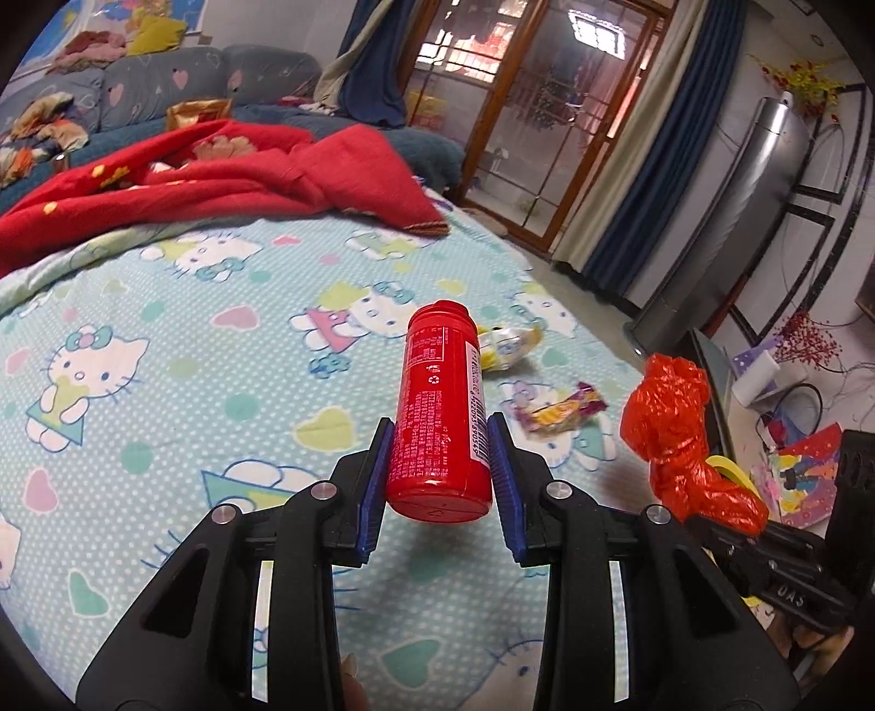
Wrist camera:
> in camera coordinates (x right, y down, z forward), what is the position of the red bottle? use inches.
[0.0, 0.9, 4.3]
